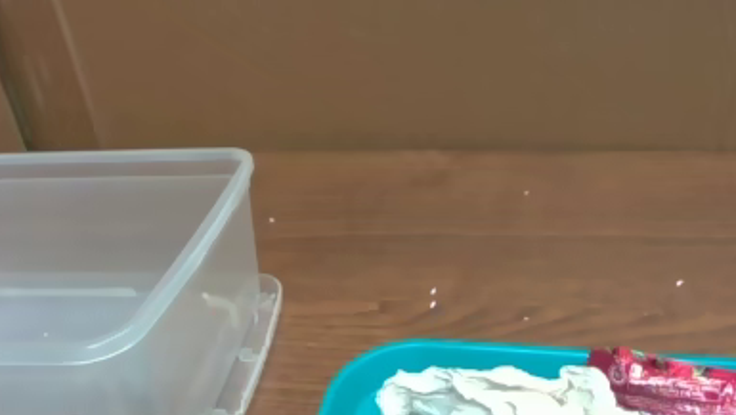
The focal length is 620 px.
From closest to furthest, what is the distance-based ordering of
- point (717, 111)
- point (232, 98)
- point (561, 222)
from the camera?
point (561, 222), point (717, 111), point (232, 98)

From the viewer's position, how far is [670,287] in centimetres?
39.3

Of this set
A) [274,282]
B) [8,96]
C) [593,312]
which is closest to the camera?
[593,312]

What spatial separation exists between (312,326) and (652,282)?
0.742 ft

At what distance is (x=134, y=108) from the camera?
684mm

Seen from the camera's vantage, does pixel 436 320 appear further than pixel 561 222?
No

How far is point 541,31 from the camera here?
55.4cm

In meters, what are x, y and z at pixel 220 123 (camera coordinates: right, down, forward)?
(-0.154, -0.088, 0.667)

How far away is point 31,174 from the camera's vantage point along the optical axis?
0.40 meters

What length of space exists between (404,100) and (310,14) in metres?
0.12

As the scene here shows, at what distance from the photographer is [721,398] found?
10.61 inches

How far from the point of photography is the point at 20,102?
0.72 metres

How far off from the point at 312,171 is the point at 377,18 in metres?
0.15

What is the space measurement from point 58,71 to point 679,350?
655 millimetres

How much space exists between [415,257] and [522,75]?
22.8 centimetres

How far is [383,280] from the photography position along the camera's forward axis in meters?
0.43

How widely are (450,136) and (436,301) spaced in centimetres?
25.6

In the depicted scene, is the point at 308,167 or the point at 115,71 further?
the point at 115,71

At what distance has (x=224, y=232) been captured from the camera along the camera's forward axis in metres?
0.32

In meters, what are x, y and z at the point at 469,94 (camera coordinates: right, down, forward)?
(0.098, -0.108, 0.597)

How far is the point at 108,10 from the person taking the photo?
0.64m

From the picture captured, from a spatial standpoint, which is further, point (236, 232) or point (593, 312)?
point (593, 312)

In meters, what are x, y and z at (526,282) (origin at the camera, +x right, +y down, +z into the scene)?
(0.108, 0.051, 0.415)
